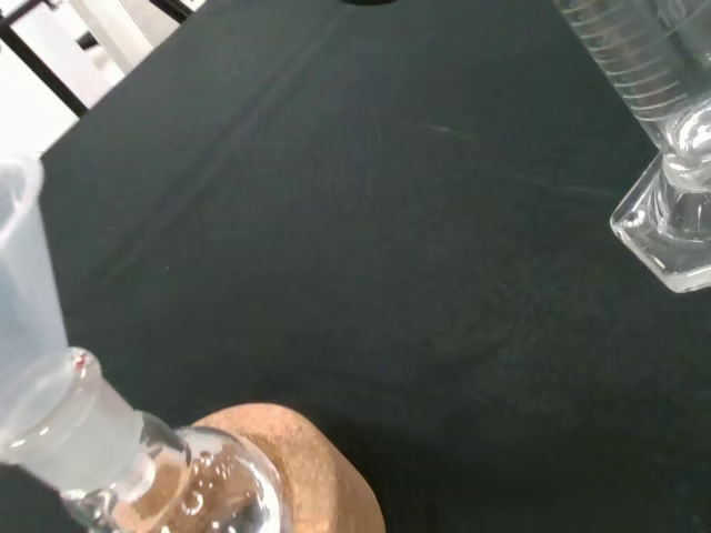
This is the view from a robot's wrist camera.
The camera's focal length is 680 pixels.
The spot at (479, 250) sits 25.2 cm from the camera.
In this image, the depth of the spot at (182, 274) is roughly 33.8 cm.
Along the optical axis, the spot at (469, 418) is offset behind the spot at (81, 514) by 4.7 cm.
The distance separating the spot at (111, 260) and the spot at (469, 418) is roughly 25.4 cm.
